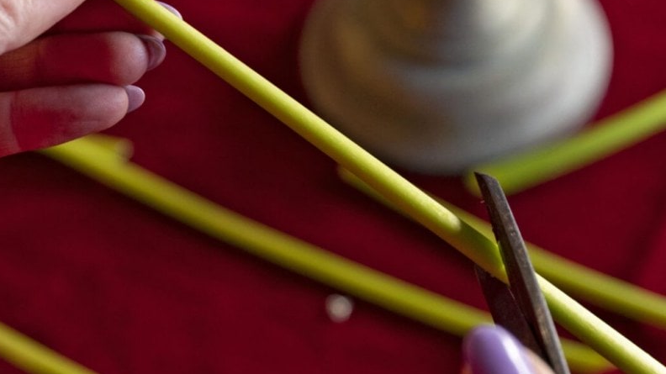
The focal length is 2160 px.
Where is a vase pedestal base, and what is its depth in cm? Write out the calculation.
Location: (456, 57)
Endpoints: (301, 60), (611, 50)
Size in the image = sqrt((611 - 301)**2 + (60 - 50)**2) = 310 px
Real size ~ 8.4 cm
Distance = focal length * real size / size in the image = 2160 * 8.4 / 310 = 58.5 cm
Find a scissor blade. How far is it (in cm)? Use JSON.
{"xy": [522, 276], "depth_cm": 42.4}
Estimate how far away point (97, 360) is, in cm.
55.6
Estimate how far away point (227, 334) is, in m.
0.560
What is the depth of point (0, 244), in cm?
57.1
